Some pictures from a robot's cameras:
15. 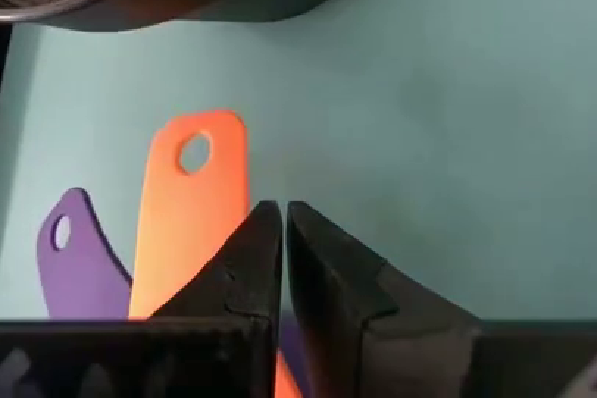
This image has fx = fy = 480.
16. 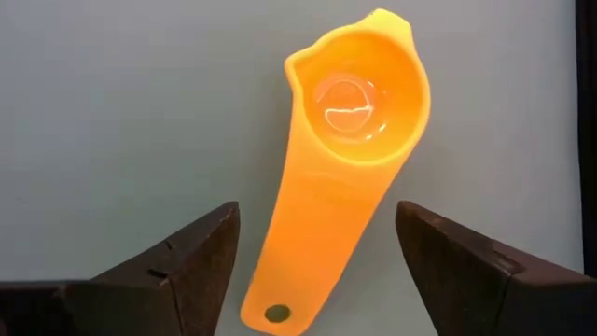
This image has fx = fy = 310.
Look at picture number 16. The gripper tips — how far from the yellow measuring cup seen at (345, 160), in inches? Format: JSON {"estimate_in": 1.0}
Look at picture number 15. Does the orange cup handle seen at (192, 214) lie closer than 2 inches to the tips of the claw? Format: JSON {"estimate": true}
